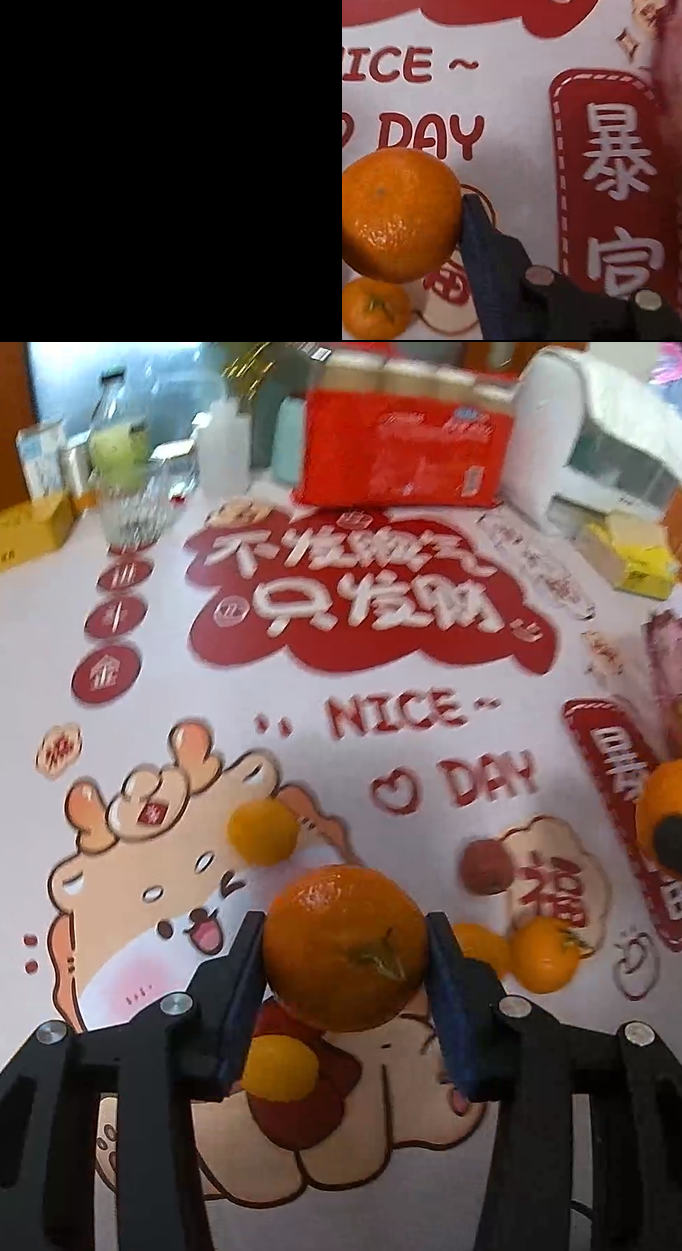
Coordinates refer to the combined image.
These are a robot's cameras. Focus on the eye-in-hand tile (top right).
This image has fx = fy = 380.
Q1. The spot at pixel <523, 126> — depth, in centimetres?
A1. 25.0

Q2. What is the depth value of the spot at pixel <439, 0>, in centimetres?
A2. 27.7

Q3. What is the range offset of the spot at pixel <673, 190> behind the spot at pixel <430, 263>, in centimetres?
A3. 14.1

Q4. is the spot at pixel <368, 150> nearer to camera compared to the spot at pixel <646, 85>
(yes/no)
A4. Yes.

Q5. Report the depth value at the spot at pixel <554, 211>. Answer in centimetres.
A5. 23.4

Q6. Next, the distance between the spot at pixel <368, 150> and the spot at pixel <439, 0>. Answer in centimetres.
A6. 13.9

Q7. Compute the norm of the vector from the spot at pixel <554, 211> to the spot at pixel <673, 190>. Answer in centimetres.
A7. 9.0

